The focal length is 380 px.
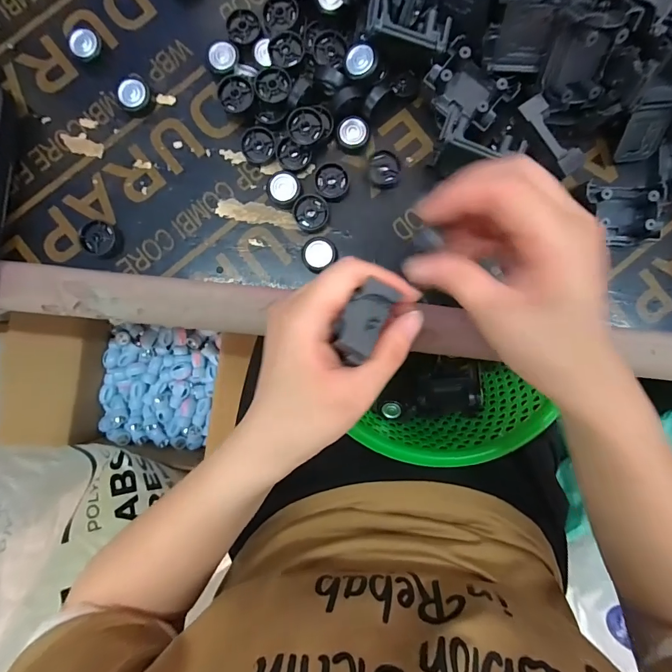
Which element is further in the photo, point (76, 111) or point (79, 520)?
point (79, 520)

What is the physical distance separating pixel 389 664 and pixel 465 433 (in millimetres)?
194

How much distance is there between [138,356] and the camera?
2.903 feet

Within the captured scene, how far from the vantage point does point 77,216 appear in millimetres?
274

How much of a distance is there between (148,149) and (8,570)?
45.5cm

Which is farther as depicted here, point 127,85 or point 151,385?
point 151,385

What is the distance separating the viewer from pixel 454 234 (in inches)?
8.03

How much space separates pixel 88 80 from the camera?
0.907ft

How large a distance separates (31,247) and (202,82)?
167 millimetres

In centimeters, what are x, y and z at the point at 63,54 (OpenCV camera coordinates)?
(-19.1, -19.8, 27.4)

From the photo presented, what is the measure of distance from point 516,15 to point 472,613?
0.35 meters

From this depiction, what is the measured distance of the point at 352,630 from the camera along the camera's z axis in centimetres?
21.5

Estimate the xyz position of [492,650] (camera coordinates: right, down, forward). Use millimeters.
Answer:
(84, 167, 205)

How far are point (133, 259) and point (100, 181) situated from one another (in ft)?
0.20

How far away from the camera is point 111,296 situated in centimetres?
26.4

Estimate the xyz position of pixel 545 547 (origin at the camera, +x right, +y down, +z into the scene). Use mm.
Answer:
(184, 185, 333)

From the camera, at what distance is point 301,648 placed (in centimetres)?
20.2

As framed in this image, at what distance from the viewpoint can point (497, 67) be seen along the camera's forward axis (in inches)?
9.51

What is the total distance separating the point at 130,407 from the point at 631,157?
3.136ft

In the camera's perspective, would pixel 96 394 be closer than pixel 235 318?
No

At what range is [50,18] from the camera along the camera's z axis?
0.902ft

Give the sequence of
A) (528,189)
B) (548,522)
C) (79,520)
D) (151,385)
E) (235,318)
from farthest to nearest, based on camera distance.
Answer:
1. (151,385)
2. (79,520)
3. (548,522)
4. (235,318)
5. (528,189)

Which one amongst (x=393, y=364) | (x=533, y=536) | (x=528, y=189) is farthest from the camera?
(x=533, y=536)
